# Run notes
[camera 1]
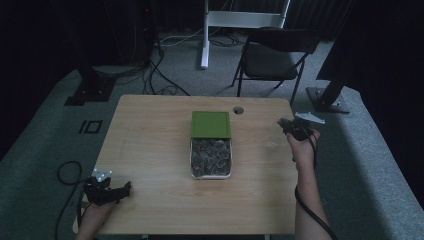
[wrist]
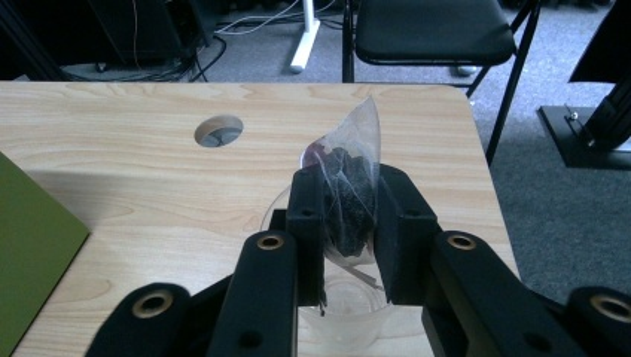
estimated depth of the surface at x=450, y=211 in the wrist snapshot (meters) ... 0.24
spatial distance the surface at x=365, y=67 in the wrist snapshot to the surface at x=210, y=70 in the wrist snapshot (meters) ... 0.75
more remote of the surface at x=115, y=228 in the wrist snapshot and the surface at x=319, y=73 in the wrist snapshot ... surface at x=319, y=73 in the wrist snapshot
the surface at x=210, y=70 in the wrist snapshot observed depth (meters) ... 1.58
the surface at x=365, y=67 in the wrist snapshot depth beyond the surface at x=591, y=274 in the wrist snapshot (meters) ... 0.63
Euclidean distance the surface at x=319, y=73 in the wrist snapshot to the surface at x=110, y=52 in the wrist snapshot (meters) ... 0.92
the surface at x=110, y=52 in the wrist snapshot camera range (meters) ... 1.41
